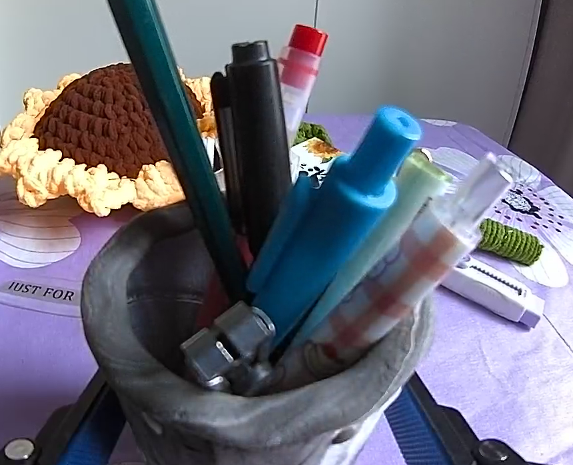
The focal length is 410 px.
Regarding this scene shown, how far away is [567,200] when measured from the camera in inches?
14.65

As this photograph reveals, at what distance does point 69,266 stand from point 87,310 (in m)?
0.175

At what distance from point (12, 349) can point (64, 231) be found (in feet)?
0.336

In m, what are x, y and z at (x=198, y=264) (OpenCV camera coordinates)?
(-0.021, 0.007, 0.094)

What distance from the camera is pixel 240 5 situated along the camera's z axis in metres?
0.548

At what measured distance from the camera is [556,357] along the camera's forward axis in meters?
0.192

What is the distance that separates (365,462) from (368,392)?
0.341ft

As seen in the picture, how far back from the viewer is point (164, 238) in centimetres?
8.7

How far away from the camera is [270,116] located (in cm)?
7.3

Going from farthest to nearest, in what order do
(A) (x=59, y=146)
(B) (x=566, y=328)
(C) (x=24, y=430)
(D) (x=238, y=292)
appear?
(A) (x=59, y=146), (B) (x=566, y=328), (C) (x=24, y=430), (D) (x=238, y=292)

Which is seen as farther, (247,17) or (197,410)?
(247,17)

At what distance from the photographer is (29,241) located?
0.756 ft

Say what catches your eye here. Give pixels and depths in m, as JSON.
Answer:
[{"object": "grey felt pen cup", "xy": [260, 426], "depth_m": 0.054}]

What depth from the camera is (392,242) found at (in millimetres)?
64

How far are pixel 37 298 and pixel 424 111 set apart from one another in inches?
29.78

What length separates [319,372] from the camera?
0.236 ft

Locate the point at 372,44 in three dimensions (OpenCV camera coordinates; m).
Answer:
(0.153, -0.328, 0.650)

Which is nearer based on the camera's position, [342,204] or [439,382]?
[342,204]
